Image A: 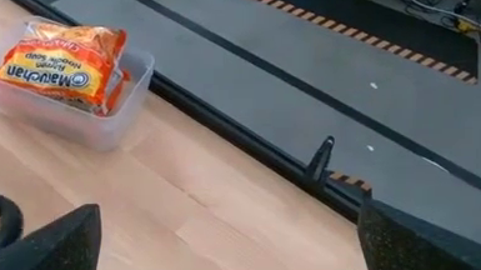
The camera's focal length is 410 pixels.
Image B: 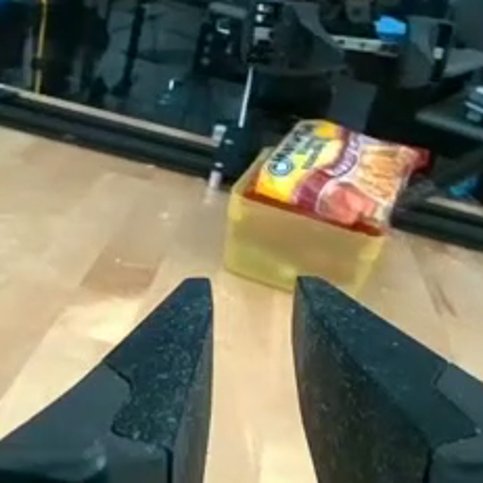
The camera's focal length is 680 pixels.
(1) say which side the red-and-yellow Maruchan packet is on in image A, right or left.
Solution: Left.
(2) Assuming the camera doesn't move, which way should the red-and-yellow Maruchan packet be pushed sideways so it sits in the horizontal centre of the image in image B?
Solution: Left.
